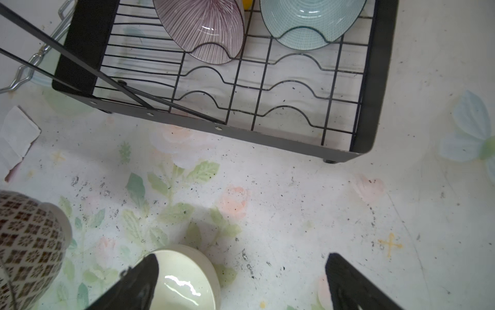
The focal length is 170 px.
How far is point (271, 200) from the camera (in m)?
0.238
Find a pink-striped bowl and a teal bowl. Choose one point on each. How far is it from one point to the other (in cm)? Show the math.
Pink-striped bowl: at (203, 25), depth ≈ 24.8 cm
Teal bowl: at (305, 24), depth ≈ 22.8 cm
Difference across the image ≈ 13.9 cm
Depth difference = 24.8 − 22.8 = 2.0 cm
Straight-line distance = √(difference across the image² + depth difference²) = √(13.9² + 2.0²) = 14.0 cm
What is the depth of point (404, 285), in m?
0.201
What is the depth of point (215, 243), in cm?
24.5
